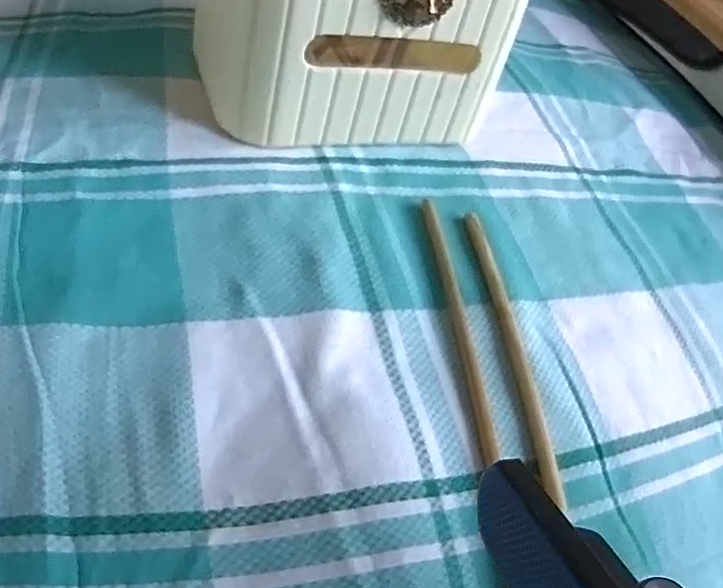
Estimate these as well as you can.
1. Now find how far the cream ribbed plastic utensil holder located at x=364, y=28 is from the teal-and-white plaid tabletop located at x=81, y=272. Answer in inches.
Around 6.6 in
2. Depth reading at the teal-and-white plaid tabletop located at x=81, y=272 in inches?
Around 8.8 in
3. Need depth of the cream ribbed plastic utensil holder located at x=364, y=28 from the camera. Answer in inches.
Around 10.5 in
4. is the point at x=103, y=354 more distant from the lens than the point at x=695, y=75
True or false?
False
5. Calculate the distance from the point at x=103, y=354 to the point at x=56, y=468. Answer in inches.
Around 1.9 in
